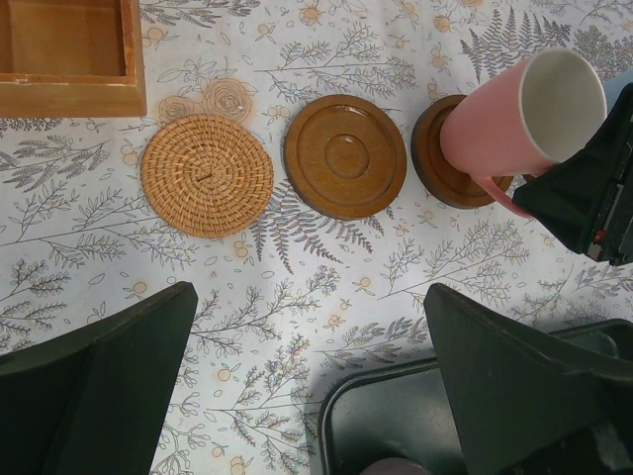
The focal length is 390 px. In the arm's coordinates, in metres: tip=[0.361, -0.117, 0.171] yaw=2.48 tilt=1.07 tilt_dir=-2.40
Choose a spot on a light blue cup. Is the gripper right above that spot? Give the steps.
Light blue cup: at (614, 86)
Spot straight below the gripper: (255, 299)
Gap right in the picture ≈ 0.278 m
Gap up in the picture ≈ 0.172 m
Picture right, in the arm's axes = (cos(yaw), sin(yaw)) = (cos(2.48), sin(2.48)) = (-0.789, 0.614)
Picture up, in the arm's axes = (-sin(yaw), cos(yaw)) = (-0.614, -0.789)
Move = gap right × picture right + gap up × picture up = 0.278 × (-0.789, 0.614) + 0.172 × (-0.614, -0.789) = (-0.325, 0.035) m
New position = tip + move = (0.361, -0.117) + (-0.325, 0.035) = (0.036, -0.082) m
Distance to move = √((-0.325)² + 0.035²) = 0.327 m
Lined up (within 0.02 m)? 0.327 ≥ 0.02, so no
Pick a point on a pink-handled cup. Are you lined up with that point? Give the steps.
Pink-handled cup: at (528, 141)
Spot straight below the gripper: (255, 299)
Gap right in the picture ≈ 0.164 m
Gap up in the picture ≈ 0.102 m
Picture right, in the arm's axes = (cos(yaw), sin(yaw)) = (cos(2.48), sin(2.48)) = (-0.789, 0.614)
Picture up, in the arm's axes = (-sin(yaw), cos(yaw)) = (-0.614, -0.789)
Move = gap right × picture right + gap up × picture up = 0.164 × (-0.789, 0.614) + 0.102 × (-0.614, -0.789) = (-0.192, 0.020) m
New position = tip + move = (0.361, -0.117) + (-0.192, 0.020) = (0.169, -0.097) m
Distance to move = √((-0.192)² + 0.020²) = 0.193 m
Lined up (within 0.02 m)? 0.193 ≥ 0.02, so no
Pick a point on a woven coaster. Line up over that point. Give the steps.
Woven coaster: at (205, 168)
Spot straight below the gripper: (255, 299)
Gap right in the picture ≈ -0.043 m
Gap up in the picture ≈ 0.099 m
Picture right, in the arm's axes = (cos(yaw), sin(yaw)) = (cos(2.48), sin(2.48)) = (-0.789, 0.614)
Picture up, in the arm's axes = (-sin(yaw), cos(yaw)) = (-0.614, -0.789)
Move = gap right × picture right + gap up × picture up = -0.043 × (-0.789, 0.614) + 0.099 × (-0.614, -0.789) = (-0.027, -0.105) m
New position = tip + move = (0.361, -0.117) + (-0.027, -0.105) = (0.334, -0.222) m
Distance to move = √((-0.027)² + (-0.105)²) = 0.108 m
Lined up already (within 0.02 m)? 0.108 ≥ 0.02, so no
